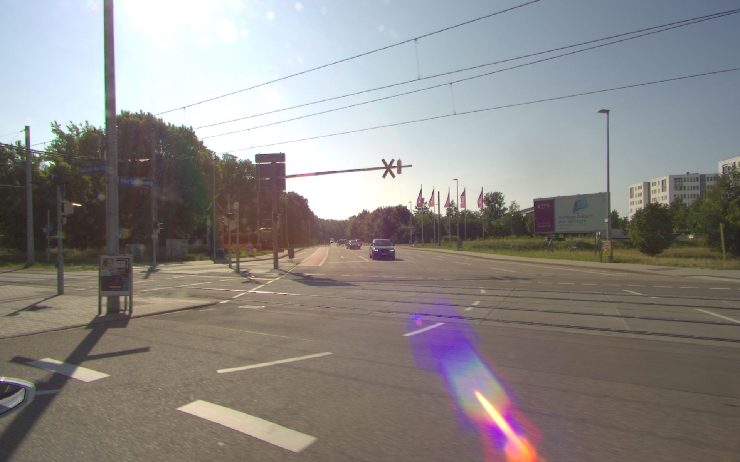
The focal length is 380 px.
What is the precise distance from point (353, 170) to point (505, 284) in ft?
38.9

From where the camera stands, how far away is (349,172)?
73.7ft

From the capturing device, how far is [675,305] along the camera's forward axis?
911cm

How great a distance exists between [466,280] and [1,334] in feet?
43.3

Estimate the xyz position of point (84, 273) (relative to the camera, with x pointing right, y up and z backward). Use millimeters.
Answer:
(-15668, -1857, -20752)

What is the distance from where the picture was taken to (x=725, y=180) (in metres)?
57.0

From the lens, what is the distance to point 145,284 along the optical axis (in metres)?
15.0

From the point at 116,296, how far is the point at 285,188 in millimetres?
14343

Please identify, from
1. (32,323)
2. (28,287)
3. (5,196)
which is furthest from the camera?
(5,196)

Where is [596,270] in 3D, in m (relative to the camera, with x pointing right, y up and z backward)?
(11.80, -1.60, -19.76)

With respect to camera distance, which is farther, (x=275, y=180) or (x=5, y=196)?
(x=5, y=196)

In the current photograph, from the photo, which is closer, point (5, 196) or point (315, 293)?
point (315, 293)

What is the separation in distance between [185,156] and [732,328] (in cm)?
5991

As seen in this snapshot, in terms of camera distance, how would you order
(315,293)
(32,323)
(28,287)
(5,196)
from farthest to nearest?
(5,196), (28,287), (315,293), (32,323)

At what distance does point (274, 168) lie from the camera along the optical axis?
21.9 m

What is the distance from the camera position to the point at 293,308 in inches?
364

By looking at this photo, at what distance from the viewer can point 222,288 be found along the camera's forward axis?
13.4m

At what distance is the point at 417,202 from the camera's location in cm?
7705

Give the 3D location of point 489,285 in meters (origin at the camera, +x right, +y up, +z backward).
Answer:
(4.18, -1.62, -13.29)

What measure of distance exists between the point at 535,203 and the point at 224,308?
43730 mm

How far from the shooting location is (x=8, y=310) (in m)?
8.89

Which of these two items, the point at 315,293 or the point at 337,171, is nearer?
the point at 315,293

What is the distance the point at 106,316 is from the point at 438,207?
58.7 m
